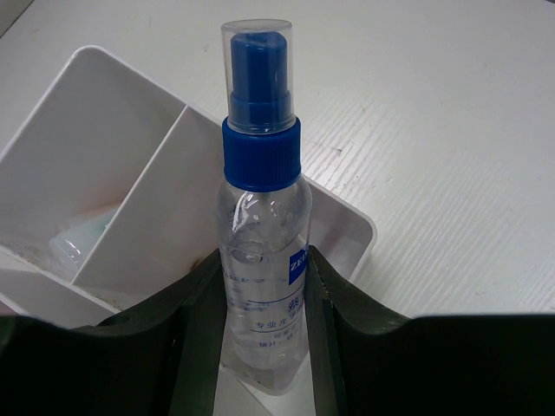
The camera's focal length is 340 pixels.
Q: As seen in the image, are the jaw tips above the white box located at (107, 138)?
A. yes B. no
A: B
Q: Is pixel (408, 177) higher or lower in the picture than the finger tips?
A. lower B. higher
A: B
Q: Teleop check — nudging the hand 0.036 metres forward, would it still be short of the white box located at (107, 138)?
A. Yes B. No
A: A
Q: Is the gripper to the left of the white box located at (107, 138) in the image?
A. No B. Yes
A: A
